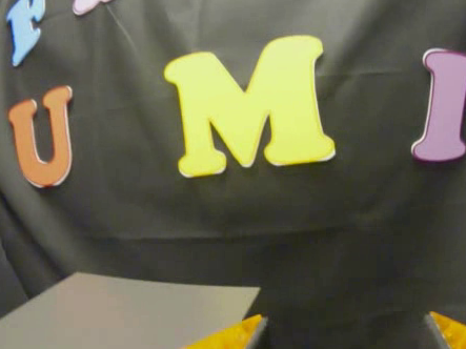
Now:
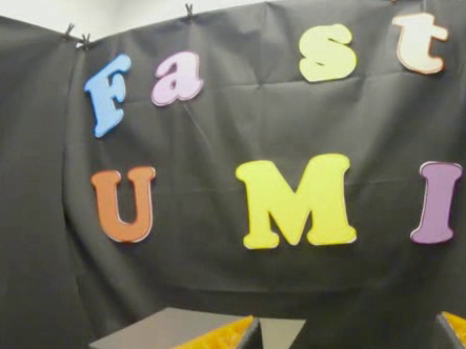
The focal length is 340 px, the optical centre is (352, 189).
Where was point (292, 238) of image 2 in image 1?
[245, 156]
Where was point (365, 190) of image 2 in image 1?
[346, 85]
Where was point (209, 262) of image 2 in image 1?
[141, 200]
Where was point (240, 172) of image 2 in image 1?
[170, 72]
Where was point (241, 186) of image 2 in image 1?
[172, 90]
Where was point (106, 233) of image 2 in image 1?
[27, 179]
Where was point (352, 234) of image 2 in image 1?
[329, 148]
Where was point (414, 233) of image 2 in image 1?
[416, 147]
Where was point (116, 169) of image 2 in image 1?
[31, 98]
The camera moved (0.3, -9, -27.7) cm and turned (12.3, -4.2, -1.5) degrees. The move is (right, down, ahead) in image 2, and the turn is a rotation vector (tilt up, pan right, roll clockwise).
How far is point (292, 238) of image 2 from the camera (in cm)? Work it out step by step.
Match in image 1: (245, 156)
Lens distortion: too large to triangulate
Estimated depth ~ 92.1 cm
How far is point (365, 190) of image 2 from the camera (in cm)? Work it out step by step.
Match in image 1: (346, 85)
Lens distortion: too large to triangulate
Estimated depth ~ 93.3 cm
